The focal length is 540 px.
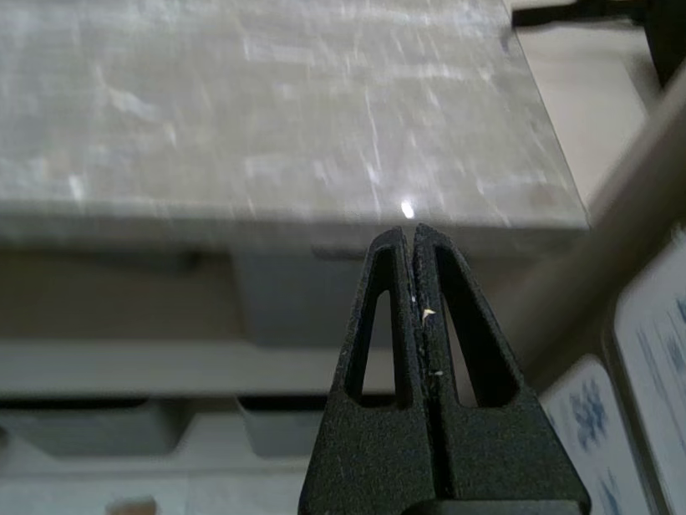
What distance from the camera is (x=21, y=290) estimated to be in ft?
2.50

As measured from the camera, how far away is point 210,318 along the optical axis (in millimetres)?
767

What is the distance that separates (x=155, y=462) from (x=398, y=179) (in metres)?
0.89

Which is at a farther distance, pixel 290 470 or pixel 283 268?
pixel 290 470

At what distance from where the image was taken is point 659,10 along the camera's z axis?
0.44 m

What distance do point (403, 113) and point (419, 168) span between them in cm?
5.9

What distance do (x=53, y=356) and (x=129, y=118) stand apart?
1.511ft

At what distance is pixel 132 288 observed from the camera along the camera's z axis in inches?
30.82

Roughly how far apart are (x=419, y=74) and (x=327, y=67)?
2.98 inches

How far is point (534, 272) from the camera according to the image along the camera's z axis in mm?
407

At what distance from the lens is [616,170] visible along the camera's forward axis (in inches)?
12.83

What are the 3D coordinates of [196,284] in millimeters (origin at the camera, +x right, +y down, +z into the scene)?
(-211, 39, 797)

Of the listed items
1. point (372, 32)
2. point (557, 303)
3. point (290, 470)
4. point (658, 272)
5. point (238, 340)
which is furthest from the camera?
point (290, 470)

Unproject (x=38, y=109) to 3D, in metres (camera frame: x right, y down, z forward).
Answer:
(-0.208, -0.101, 0.379)

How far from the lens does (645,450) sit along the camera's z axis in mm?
279

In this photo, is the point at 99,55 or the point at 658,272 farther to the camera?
the point at 99,55

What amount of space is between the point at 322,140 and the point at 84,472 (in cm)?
92.4

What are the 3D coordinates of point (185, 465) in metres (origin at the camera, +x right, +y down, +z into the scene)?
(-0.298, 0.395, 1.039)

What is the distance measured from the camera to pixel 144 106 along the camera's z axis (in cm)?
39.1

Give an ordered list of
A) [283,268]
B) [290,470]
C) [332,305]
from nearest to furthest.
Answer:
1. [283,268]
2. [332,305]
3. [290,470]

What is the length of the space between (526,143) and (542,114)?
4.3cm

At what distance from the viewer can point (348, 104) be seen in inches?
16.38

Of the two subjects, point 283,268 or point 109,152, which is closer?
point 109,152
